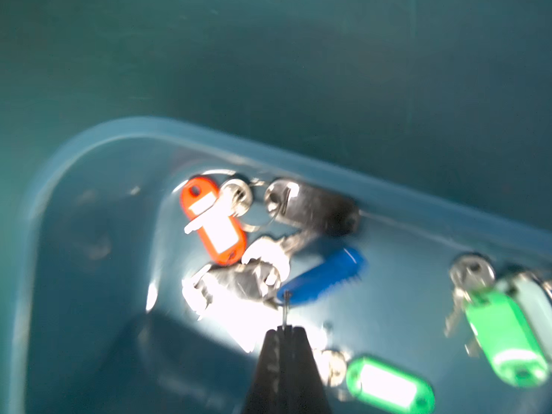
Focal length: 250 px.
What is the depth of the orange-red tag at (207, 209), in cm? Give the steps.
True size ≈ 4.9 cm
Edge pixels: (190, 179), (237, 261)
Size in pixels = √((237 - 190)² + (261 - 179)²) = 95 px
Depth = focal length × true size / size in pixels = 250 × 4.9 / 95 = 12.9 cm
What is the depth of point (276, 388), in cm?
6.6
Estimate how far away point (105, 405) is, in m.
0.119
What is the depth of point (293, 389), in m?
0.066
